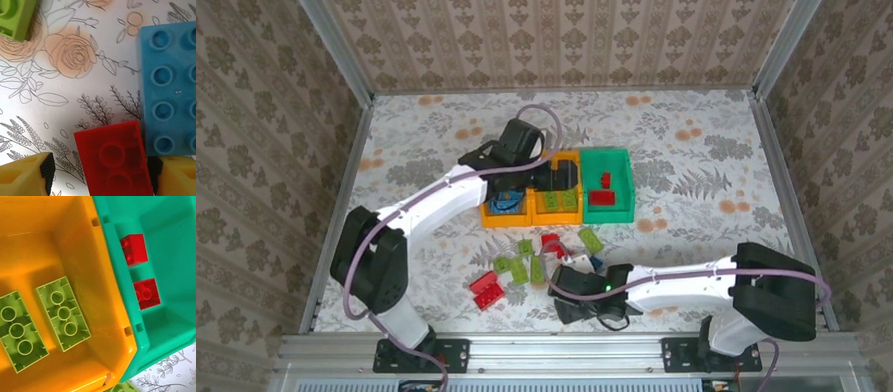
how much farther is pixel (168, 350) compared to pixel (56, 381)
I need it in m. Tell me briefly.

0.049 metres.

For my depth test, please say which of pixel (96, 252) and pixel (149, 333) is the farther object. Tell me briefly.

Pixel (149, 333) sits farther back.

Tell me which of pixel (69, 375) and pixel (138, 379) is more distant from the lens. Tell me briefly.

Pixel (138, 379) is the more distant one.

